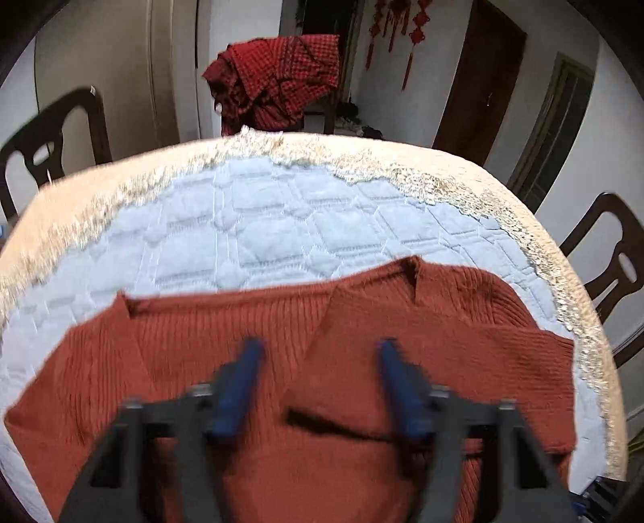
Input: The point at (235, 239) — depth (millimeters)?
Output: It's 177 mm away.
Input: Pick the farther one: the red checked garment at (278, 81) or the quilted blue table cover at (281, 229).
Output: The more distant is the red checked garment.
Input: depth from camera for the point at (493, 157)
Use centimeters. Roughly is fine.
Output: Around 201 cm.
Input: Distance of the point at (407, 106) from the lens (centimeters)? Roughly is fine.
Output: It's about 187 cm away.
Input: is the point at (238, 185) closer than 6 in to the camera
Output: No
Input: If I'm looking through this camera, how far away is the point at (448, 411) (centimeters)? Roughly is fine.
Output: 7 cm from the camera.
